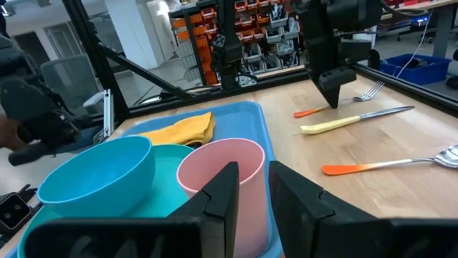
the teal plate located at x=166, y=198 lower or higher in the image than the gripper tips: lower
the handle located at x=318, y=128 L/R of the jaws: right
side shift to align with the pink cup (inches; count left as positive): +1.4
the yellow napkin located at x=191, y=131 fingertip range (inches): 14.7
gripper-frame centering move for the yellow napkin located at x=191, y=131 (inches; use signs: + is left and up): [+3.5, -4.4]
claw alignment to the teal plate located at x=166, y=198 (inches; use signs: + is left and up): [+4.1, -6.1]
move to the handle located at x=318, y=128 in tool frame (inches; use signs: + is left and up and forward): [-5.7, -3.4, +11.3]
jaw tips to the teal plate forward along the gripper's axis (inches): 7.2
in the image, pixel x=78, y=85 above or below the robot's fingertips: above
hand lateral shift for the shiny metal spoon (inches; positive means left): -9.9
